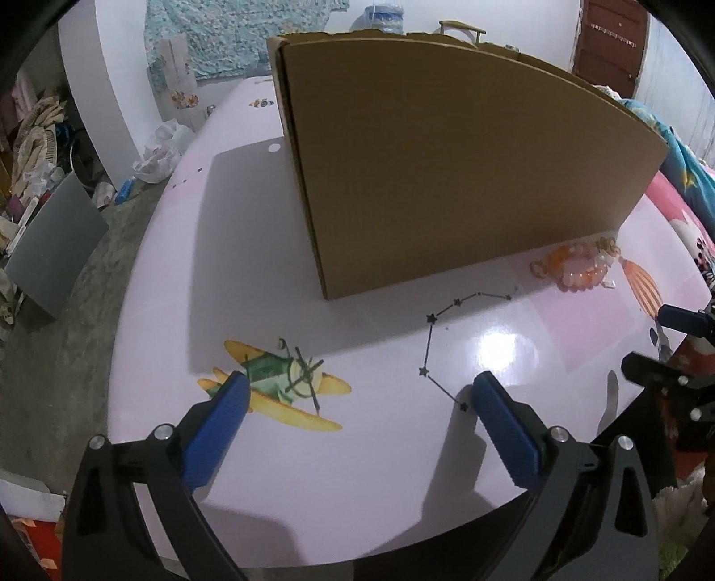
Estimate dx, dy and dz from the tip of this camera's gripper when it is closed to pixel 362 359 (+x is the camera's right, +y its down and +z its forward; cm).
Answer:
(0.2, -0.7, -0.3)

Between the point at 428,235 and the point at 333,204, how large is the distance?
0.049 m

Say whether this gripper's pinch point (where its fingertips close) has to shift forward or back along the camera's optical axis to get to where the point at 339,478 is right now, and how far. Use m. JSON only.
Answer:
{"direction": "back", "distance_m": 0.032}

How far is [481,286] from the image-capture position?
148 millimetres

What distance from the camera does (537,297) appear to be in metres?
0.144

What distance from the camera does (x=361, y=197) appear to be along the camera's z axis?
0.092 metres

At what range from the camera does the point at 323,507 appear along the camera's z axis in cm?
9.2

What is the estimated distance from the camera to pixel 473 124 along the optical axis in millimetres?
72

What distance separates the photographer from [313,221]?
0.096 meters

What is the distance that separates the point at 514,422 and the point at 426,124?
100mm

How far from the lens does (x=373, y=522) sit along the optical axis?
0.088 metres

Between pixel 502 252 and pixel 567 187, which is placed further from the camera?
pixel 502 252

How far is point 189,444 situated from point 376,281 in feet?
0.365

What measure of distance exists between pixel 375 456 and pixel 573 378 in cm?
11.7

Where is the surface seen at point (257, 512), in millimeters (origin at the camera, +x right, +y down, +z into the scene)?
(-44, 93, 88)

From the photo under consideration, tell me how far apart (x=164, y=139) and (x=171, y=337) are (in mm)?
1716

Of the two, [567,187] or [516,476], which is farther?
[567,187]

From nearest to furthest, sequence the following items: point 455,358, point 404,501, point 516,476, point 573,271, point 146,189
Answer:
point 516,476 → point 404,501 → point 455,358 → point 573,271 → point 146,189

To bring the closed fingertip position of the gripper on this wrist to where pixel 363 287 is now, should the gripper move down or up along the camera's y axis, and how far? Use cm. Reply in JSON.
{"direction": "up", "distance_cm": 4.2}

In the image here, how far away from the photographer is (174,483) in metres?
0.045

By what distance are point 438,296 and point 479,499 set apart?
0.106m

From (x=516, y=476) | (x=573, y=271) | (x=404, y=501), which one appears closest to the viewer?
(x=516, y=476)

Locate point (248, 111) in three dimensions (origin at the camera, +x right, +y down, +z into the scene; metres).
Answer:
(-0.160, -0.276, 0.310)

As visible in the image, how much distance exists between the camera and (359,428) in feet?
0.363

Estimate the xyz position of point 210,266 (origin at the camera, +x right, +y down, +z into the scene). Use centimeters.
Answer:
(-9.5, -2.2, 15.8)

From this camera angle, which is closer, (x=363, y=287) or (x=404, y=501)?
(x=404, y=501)

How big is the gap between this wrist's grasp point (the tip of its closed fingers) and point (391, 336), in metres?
0.024
